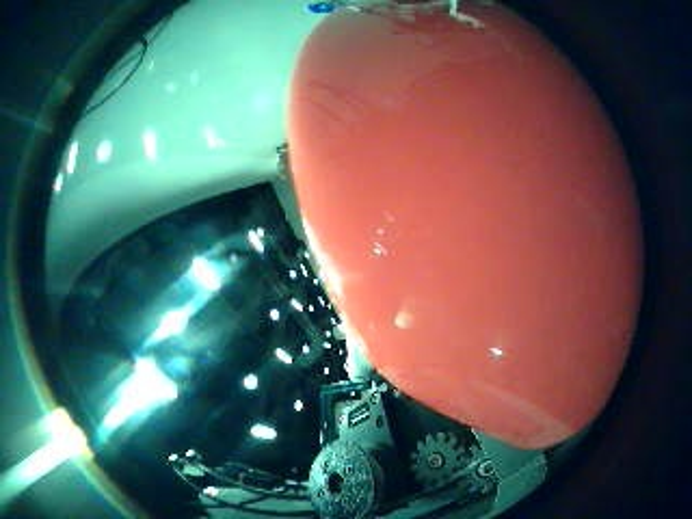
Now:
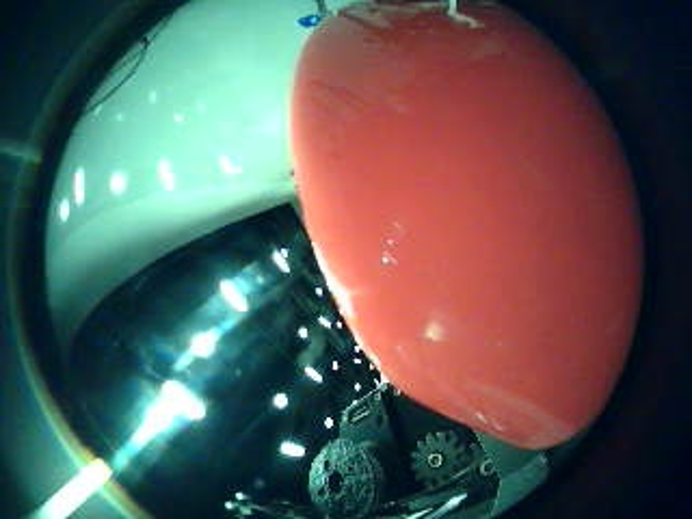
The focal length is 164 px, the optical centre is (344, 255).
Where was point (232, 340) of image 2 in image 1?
[205, 318]
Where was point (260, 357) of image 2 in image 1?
[231, 337]
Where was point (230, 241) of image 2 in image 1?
[207, 216]
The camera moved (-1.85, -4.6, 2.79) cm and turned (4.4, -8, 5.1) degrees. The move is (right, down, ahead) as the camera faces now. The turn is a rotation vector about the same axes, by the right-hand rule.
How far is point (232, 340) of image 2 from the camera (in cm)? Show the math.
In image 1: (205, 318)
Lens distortion: too large to triangulate
Estimated depth ≈ 253.6 cm
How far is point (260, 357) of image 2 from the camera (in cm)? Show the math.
In image 1: (231, 337)
Lens distortion: too large to triangulate
Estimated depth ≈ 282.6 cm
